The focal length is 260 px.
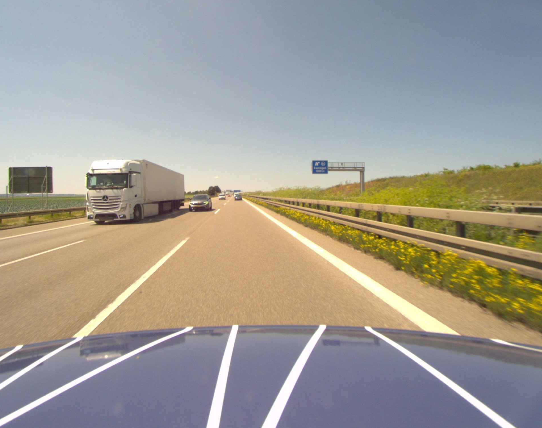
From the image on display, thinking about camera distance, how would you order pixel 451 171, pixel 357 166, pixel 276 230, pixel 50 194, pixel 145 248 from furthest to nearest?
pixel 357 166
pixel 451 171
pixel 50 194
pixel 276 230
pixel 145 248

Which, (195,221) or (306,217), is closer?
(306,217)

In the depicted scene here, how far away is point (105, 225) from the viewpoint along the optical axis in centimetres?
1390

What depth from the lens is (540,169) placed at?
106 feet

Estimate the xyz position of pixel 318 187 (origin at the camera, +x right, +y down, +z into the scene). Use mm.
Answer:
(3111, -1859, 18558)

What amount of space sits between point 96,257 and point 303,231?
765 cm

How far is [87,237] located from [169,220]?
6.24 metres

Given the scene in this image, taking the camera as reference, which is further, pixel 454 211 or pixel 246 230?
pixel 246 230

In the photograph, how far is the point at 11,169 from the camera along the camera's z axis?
16865mm

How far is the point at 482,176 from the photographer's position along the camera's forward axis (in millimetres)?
38450

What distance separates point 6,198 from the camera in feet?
54.0

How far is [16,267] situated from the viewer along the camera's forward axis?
5.71 m

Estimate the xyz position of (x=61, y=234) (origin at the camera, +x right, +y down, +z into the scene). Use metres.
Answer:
(-10.09, 0.98, 11.19)

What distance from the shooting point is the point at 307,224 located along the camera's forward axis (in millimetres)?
11829

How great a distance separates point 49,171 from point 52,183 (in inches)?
39.2

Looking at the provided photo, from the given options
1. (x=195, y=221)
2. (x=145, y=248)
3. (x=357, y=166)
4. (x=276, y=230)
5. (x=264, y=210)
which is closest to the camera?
(x=145, y=248)

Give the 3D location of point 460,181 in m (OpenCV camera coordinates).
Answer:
(26.29, -4.83, 40.54)

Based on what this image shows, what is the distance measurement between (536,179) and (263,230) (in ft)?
112

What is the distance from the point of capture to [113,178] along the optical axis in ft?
50.3

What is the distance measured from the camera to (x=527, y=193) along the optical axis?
29.5m

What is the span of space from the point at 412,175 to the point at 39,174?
70480mm

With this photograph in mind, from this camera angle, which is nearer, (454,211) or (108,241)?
(454,211)

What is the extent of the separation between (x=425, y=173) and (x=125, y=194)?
2470 inches
